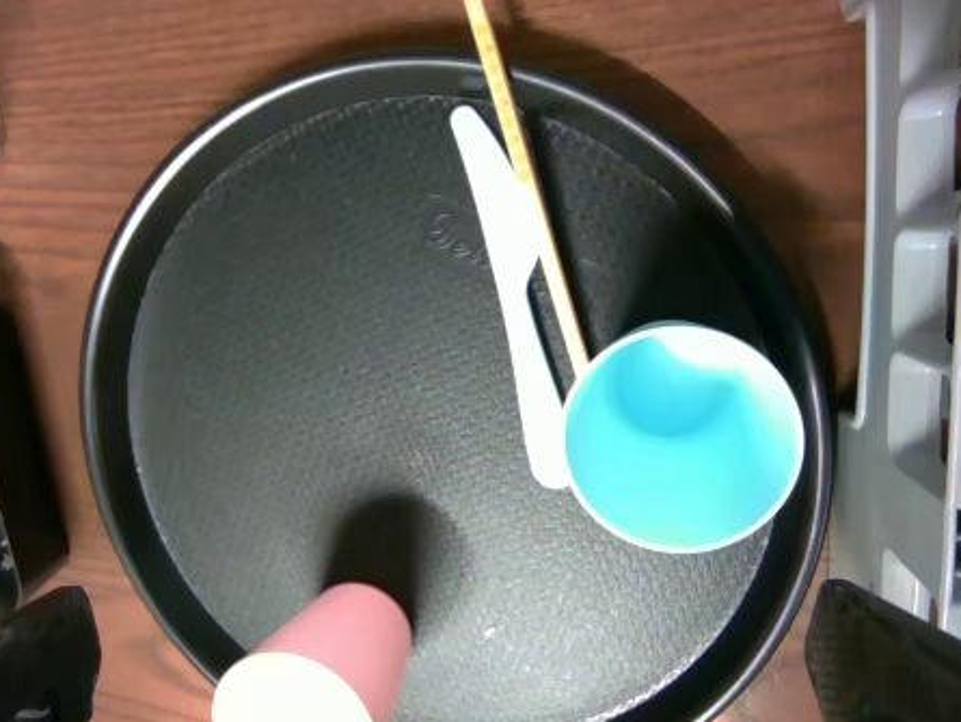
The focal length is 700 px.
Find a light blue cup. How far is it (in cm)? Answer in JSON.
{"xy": [685, 420], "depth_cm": 29.7}
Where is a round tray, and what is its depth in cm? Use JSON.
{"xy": [301, 422], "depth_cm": 35.7}
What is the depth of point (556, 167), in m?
0.30
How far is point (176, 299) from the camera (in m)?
0.36
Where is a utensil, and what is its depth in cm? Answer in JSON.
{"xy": [497, 193], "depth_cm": 29.9}
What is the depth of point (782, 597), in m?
0.30
